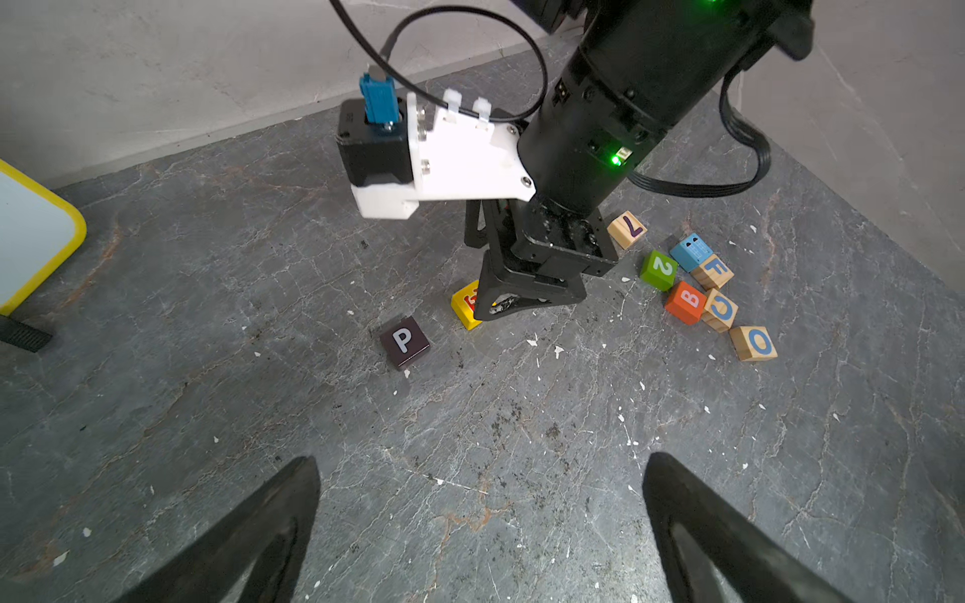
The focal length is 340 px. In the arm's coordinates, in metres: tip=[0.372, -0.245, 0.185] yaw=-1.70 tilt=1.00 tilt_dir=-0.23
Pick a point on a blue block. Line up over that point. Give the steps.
Blue block: pixel (691, 249)
Spot straight below the gripper: (446, 489)
Error right in the image ~ 0.248 m
Error up in the image ~ 0.208 m
Image right, in the arm's axes = (cos(yaw), sin(yaw)) = (cos(-1.70), sin(-1.70)) = (-0.129, -0.992)
Image up, in the arm's axes = (-sin(yaw), cos(yaw)) = (0.992, -0.129)
Move = error right * image right + error up * image up = 0.248 * (-0.129, -0.992) + 0.208 * (0.992, -0.129) = (0.174, -0.273) m
New position = tip + move = (0.372, -0.245) + (0.174, -0.273) = (0.546, -0.518) m
Length of the move = sqrt(0.174**2 + (-0.273)**2) = 0.324 m
Lined up before the move (within 0.02 m)? 0.324 >= 0.02, so no
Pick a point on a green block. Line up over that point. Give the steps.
Green block: pixel (658, 273)
Spot straight below the gripper: (446, 489)
Error right in the image ~ 0.205 m
Error up in the image ~ 0.180 m
Image right, in the arm's axes = (cos(yaw), sin(yaw)) = (cos(-1.70), sin(-1.70)) = (-0.129, -0.992)
Image up, in the arm's axes = (-sin(yaw), cos(yaw)) = (0.992, -0.129)
Move = error right * image right + error up * image up = 0.205 * (-0.129, -0.992) + 0.180 * (0.992, -0.129) = (0.152, -0.227) m
New position = tip + move = (0.372, -0.245) + (0.152, -0.227) = (0.524, -0.472) m
Length of the move = sqrt(0.152**2 + (-0.227)**2) = 0.273 m
Lined up before the move (within 0.02 m)? 0.273 >= 0.02, so no
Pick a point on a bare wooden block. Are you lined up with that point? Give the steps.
Bare wooden block: pixel (624, 229)
Spot straight below the gripper: (446, 489)
Error right in the image ~ 0.177 m
Error up in the image ~ 0.227 m
Image right, in the arm's axes = (cos(yaw), sin(yaw)) = (cos(-1.70), sin(-1.70)) = (-0.129, -0.992)
Image up, in the arm's axes = (-sin(yaw), cos(yaw)) = (0.992, -0.129)
Move = error right * image right + error up * image up = 0.177 * (-0.129, -0.992) + 0.227 * (0.992, -0.129) = (0.202, -0.205) m
New position = tip + move = (0.372, -0.245) + (0.202, -0.205) = (0.574, -0.450) m
Length of the move = sqrt(0.202**2 + (-0.205)**2) = 0.288 m
Lined up (within 0.02 m)? 0.288 >= 0.02, so no
